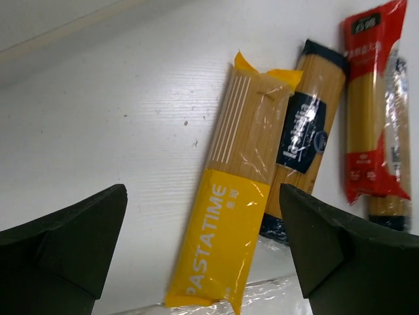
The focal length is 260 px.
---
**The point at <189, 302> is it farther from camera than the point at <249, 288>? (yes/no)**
No.

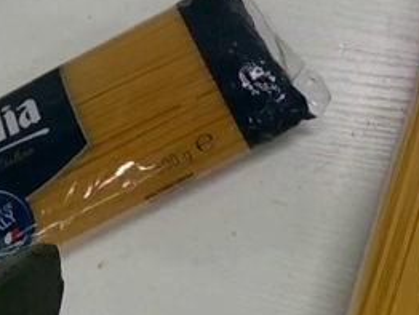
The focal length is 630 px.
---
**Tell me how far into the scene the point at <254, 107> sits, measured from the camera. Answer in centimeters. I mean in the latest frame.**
26.8

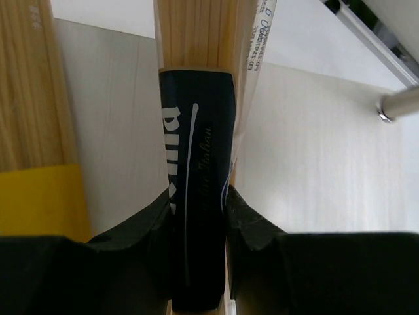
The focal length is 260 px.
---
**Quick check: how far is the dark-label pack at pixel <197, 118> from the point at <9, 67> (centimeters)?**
12.5

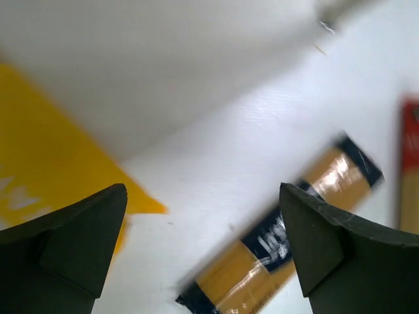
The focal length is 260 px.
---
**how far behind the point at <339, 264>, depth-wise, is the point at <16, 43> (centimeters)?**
16.7

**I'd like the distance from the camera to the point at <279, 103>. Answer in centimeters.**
31.5

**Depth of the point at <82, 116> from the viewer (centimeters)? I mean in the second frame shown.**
27.9

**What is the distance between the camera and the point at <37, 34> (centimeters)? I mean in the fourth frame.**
25.3

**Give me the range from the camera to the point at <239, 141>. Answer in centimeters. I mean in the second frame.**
27.0

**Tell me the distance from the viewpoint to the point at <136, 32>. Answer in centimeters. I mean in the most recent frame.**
27.7

